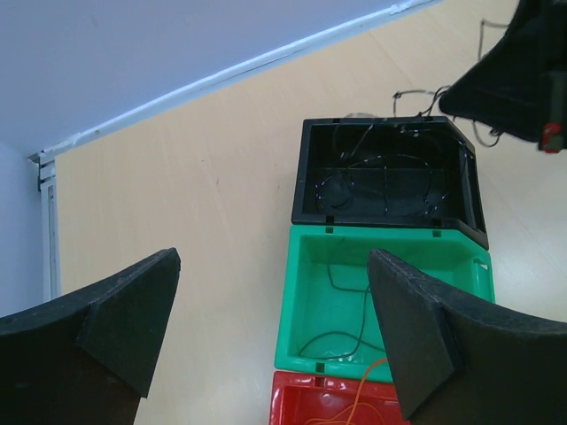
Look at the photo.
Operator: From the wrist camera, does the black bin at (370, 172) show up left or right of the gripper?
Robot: Right, that's it.
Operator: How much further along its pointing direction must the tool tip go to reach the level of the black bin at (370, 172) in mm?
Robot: Something like 213 mm.
